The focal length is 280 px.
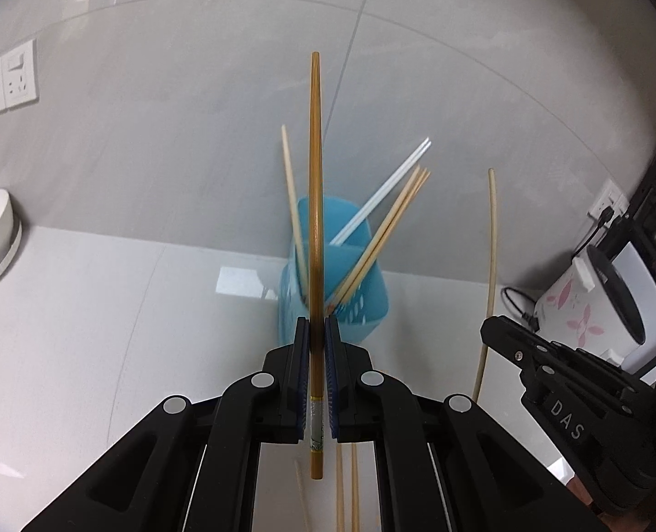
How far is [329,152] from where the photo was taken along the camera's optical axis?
0.29 metres

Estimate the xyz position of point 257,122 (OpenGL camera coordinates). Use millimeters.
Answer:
(-70, 145, -254)

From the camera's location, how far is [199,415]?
6.9cm

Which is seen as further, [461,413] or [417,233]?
[417,233]

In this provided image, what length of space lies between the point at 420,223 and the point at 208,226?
29.0 centimetres

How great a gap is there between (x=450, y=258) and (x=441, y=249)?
0.107 feet

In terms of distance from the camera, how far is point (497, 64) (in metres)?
0.20

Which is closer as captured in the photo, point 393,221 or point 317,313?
point 317,313

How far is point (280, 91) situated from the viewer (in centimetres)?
23.1

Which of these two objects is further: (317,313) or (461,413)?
(317,313)

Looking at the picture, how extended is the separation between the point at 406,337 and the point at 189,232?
0.34 metres

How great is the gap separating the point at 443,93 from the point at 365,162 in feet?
0.39

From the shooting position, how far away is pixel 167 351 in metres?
0.28

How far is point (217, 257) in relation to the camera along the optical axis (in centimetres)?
38.6

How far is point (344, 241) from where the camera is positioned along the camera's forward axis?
0.32 meters

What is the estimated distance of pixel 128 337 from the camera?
27.1cm

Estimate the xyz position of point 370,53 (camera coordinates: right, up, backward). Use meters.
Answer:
(0.042, 0.196, -0.205)

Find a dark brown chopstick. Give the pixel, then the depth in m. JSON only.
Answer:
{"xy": [315, 188], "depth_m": 0.133}
